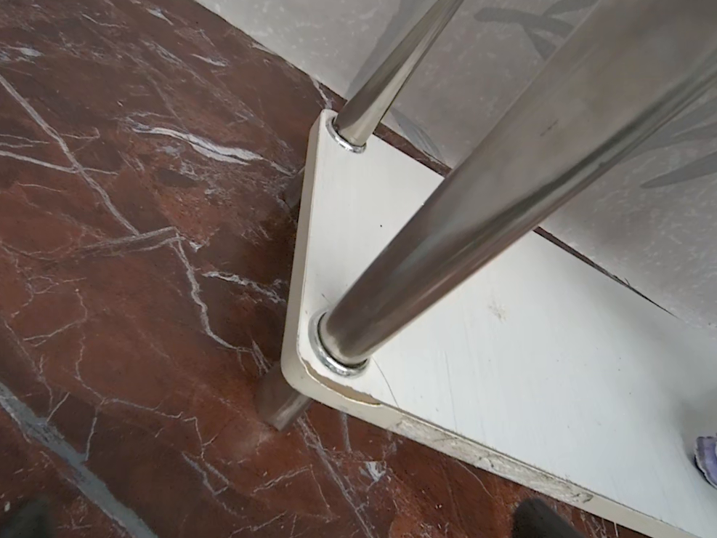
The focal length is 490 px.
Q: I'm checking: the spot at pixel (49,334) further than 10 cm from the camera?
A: Yes
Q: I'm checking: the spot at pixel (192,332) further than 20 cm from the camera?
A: Yes
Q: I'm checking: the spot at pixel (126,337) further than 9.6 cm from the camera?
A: Yes
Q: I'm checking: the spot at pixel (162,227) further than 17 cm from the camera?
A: Yes
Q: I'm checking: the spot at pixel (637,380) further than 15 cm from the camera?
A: Yes
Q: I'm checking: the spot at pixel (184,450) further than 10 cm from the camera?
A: Yes
